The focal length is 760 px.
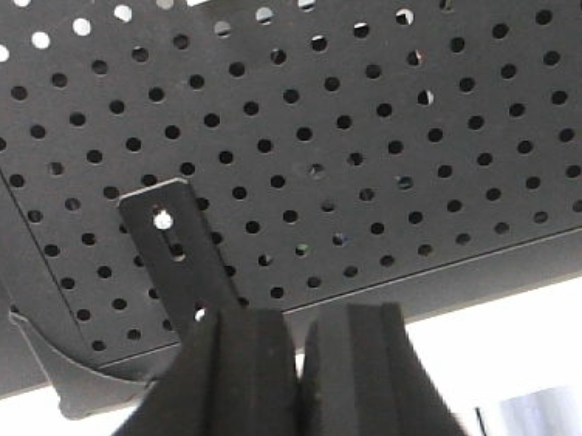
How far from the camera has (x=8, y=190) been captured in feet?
0.963

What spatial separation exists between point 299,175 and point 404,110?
4.7cm

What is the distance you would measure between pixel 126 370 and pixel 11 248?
71 millimetres

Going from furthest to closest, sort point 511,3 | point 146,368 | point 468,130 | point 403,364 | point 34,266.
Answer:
point 146,368 → point 34,266 → point 468,130 → point 511,3 → point 403,364

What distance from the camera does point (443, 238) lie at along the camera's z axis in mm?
303

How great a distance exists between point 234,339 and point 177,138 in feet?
0.626

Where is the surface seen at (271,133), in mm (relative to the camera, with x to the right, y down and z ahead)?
(-7, -32, 283)

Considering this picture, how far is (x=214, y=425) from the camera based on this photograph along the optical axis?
86 millimetres

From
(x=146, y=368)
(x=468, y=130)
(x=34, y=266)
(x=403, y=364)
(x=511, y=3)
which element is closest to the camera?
(x=403, y=364)

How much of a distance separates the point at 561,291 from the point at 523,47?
105 millimetres

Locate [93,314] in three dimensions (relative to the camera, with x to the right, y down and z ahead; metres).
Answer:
(-0.081, 0.040, 0.318)

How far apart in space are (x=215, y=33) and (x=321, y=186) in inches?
2.78

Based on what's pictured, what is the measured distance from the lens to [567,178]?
0.958ft

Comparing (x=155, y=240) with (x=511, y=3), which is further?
(x=155, y=240)

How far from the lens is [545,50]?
0.270 meters

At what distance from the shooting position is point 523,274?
1.025 feet

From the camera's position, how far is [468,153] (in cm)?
28.7

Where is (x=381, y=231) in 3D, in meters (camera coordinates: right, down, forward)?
(0.036, 0.005, 0.304)

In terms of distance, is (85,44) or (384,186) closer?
(85,44)

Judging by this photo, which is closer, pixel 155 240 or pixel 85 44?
pixel 85 44

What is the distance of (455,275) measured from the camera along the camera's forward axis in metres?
0.311

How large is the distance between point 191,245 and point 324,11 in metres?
0.105

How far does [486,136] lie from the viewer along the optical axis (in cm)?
28.4
